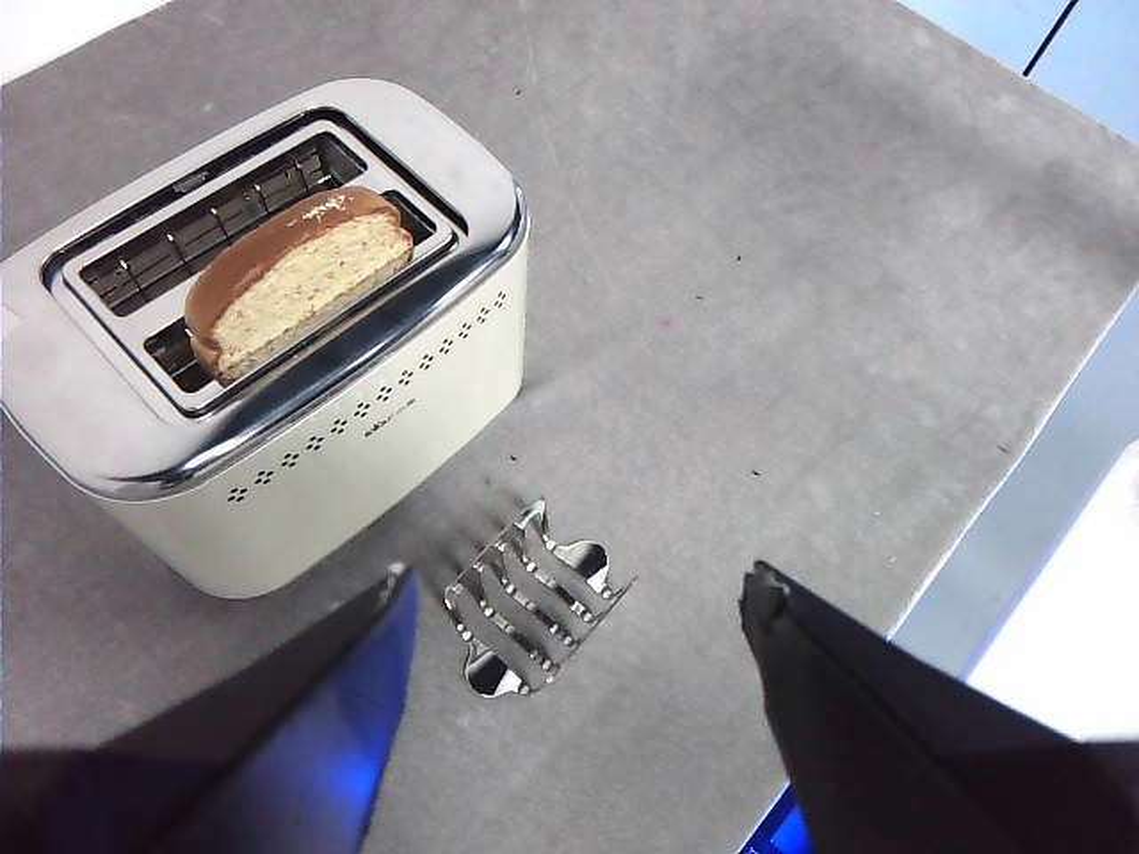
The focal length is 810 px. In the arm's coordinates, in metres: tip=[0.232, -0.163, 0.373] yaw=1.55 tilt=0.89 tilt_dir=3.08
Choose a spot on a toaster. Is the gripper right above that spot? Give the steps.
Toaster: at (356, 424)
Going straight down, the gripper lands at: (554, 809)
Error right in the picture: about -0.100 m
Error up in the picture: about 0.157 m
Picture right, in the arm's axes = (cos(yaw), sin(yaw)) = (cos(1.55), sin(1.55)) = (0.021, 1.000)
Picture up, in the arm's axes = (-sin(yaw), cos(yaw)) = (-1.000, 0.021)
Move = error right * picture right + error up * picture up = -0.100 * (0.021, 1.000) + 0.157 * (-1.000, 0.021) = (-0.159, -0.097) m
Goal = tip + move = (0.232, -0.163) + (-0.159, -0.097) = (0.073, -0.260) m
Length of the move = sqrt((-0.159)^2 + (-0.097)^2) = 0.186 m
Lined up (within 0.02 m)? 0.186 >= 0.02, so no
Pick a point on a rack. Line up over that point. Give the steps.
Rack: at (527, 596)
Going straight down, the gripper lands at: (554, 809)
Error right in the picture: about -0.018 m
Error up in the picture: about 0.120 m
Picture right, in the arm's axes = (cos(yaw), sin(yaw)) = (cos(1.55), sin(1.55)) = (0.021, 1.000)
Picture up, in the arm's axes = (-sin(yaw), cos(yaw)) = (-1.000, 0.021)
Move = error right * picture right + error up * picture up = -0.018 * (0.021, 1.000) + 0.120 * (-1.000, 0.021) = (-0.120, -0.015) m
Goal = tip + move = (0.232, -0.163) + (-0.120, -0.015) = (0.112, -0.178) m
Length of the move = sqrt((-0.120)^2 + (-0.015)^2) = 0.121 m
Already lined up (within 0.02 m)? 0.121 >= 0.02, so no
